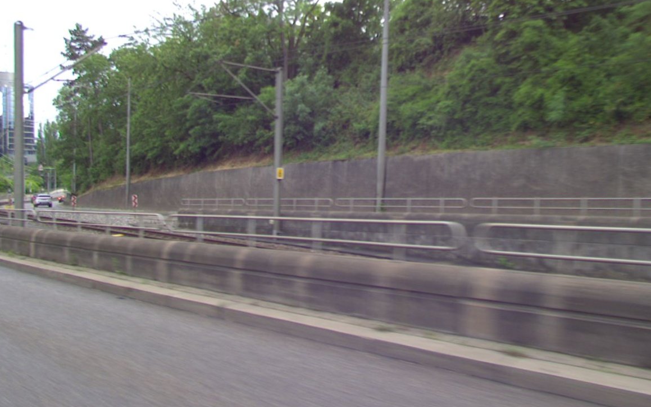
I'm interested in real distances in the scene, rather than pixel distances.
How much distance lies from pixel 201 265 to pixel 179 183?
37028 mm

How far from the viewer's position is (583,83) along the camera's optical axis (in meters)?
23.1

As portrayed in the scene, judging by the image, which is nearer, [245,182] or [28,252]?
[28,252]

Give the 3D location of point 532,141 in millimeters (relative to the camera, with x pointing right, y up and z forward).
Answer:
(8999, 2599, 24171)

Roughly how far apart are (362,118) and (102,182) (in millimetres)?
43391

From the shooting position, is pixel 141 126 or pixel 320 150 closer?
pixel 320 150

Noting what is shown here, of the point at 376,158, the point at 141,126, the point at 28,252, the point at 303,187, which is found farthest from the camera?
the point at 141,126

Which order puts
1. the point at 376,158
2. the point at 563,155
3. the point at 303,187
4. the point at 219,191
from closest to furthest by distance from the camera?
1. the point at 563,155
2. the point at 376,158
3. the point at 303,187
4. the point at 219,191

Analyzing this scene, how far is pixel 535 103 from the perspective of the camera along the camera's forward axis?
2409cm

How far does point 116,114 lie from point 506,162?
149 feet

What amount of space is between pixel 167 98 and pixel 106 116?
1652cm

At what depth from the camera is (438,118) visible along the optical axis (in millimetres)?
28272

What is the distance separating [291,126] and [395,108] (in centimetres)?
739

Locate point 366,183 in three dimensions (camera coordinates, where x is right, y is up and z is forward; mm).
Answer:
(2115, 994, 28621)

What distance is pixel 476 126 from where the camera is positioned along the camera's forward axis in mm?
26588

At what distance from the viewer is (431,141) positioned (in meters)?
28.2

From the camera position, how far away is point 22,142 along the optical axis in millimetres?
14388

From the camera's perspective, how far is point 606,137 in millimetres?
21982

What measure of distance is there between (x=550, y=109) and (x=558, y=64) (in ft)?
6.33

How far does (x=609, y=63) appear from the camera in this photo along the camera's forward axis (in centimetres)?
2128

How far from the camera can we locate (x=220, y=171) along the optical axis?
40.1m

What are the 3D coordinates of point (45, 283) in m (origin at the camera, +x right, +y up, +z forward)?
(-5.01, -1.38, 10.14)

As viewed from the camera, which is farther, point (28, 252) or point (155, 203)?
point (155, 203)
